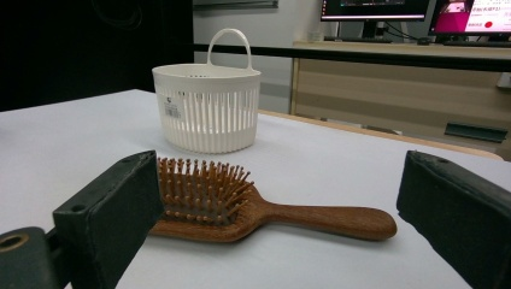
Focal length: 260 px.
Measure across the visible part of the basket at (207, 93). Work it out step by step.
Actual size ~ 13.6 cm
Opposite edges: (158, 101), (259, 85)
Size in the image = sqrt((259 - 158)**2 + (101 - 85)**2) = 102 px
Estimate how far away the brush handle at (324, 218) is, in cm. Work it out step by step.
Actual size ~ 10.0 cm
Opposite edges: (266, 213), (395, 226)
Size in the image = sqrt((395 - 266)**2 + (226 - 213)**2) = 130 px
Distance = focal length * actual size / size in the image = 260 * 10.0 / 130 = 20.0 cm
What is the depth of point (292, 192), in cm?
27.0
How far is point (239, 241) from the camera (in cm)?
20.3
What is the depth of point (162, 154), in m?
0.346
